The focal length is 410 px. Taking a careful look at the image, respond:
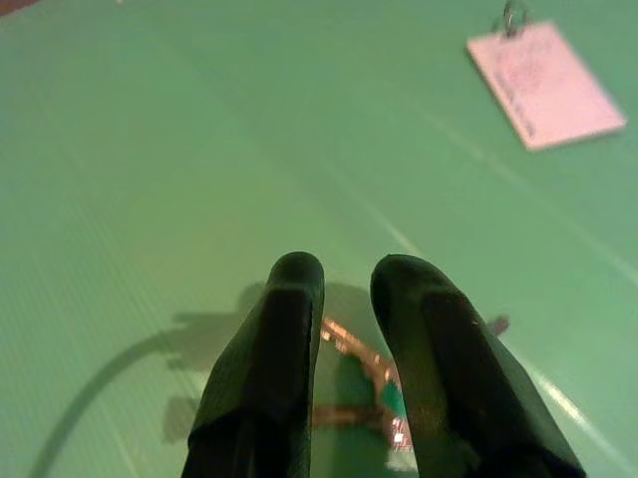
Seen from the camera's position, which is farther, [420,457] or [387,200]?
[387,200]

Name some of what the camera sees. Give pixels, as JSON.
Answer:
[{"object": "keys", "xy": [389, 399]}]

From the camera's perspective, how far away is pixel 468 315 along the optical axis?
0.071 metres

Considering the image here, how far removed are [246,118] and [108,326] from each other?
12.7cm

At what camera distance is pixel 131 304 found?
0.579 ft

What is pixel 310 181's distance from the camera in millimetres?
198

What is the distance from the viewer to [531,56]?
0.230 m

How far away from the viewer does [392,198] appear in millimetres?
191

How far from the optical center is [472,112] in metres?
0.216

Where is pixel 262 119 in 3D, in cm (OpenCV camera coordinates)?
(-3.4, -6.6, 22.2)

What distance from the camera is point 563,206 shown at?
7.30 inches

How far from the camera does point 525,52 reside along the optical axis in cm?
23.1

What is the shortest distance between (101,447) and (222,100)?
18.0cm

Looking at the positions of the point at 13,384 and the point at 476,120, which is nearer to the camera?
the point at 13,384

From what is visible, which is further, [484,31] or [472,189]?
[484,31]

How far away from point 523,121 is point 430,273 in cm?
16.1

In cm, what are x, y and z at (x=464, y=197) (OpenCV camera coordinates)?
(6.6, -2.0, 18.9)

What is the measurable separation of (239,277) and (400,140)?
0.349 feet
